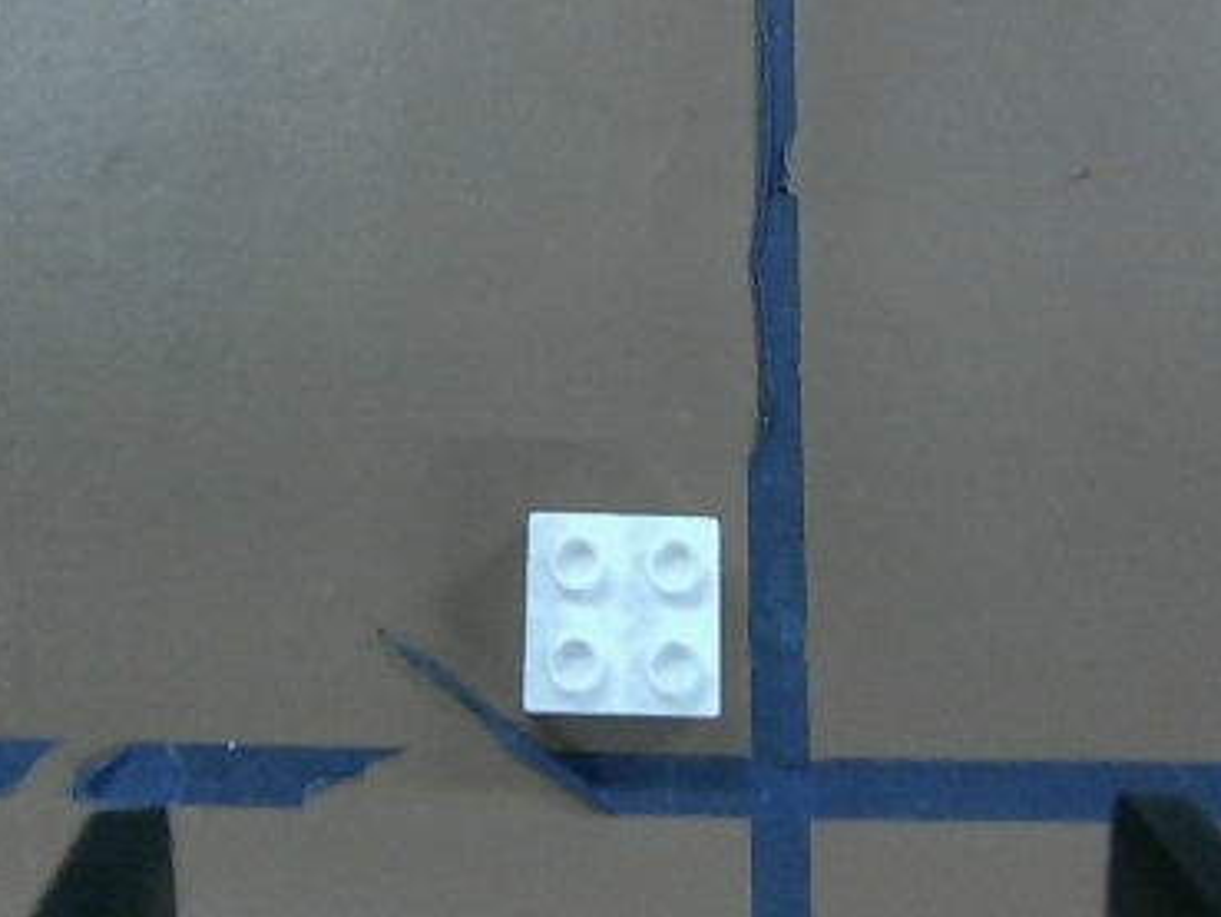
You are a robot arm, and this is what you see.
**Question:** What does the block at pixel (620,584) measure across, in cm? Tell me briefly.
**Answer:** A gripper closing on the block at pixel (620,584) needs an opening of about 3 cm.

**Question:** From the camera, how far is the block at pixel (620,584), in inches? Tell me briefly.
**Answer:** The distance between the lens and the block at pixel (620,584) is 10 in.

